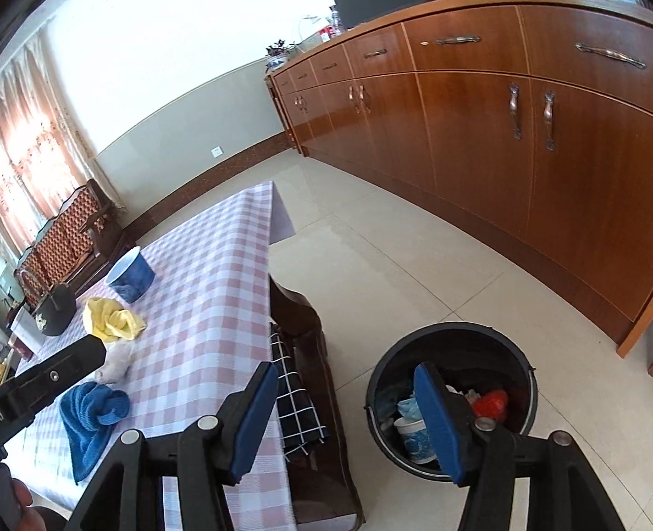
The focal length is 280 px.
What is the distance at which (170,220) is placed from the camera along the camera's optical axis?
239.1 cm

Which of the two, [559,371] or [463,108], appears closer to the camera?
[559,371]

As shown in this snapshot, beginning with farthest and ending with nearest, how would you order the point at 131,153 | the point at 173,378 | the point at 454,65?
the point at 131,153 → the point at 454,65 → the point at 173,378

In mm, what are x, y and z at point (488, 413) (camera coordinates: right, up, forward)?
(260, -234, 351)

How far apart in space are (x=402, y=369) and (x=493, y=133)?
1.983ft

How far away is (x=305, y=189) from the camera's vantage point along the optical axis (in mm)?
1669

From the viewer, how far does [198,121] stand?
2.17 metres

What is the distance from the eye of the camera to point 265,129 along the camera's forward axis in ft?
8.13

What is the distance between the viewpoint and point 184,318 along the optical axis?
27.4cm

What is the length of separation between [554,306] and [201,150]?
2795 mm

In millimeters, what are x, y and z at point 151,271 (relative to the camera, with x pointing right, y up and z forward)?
(-278, -3, 384)

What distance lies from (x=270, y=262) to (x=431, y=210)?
695mm

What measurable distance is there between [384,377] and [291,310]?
0.30 meters

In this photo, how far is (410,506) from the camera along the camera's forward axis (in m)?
0.38

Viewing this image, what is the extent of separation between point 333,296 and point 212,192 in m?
2.09

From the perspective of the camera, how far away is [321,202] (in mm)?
1450

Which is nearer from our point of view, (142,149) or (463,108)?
(463,108)

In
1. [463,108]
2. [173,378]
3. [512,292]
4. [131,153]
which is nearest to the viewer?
[173,378]

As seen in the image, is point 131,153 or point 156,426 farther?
point 131,153

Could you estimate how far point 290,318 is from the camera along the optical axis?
638mm

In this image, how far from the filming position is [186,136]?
2202 mm

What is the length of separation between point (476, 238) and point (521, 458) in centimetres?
94.4

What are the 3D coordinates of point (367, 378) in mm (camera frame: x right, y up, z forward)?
(99, -277, 646)
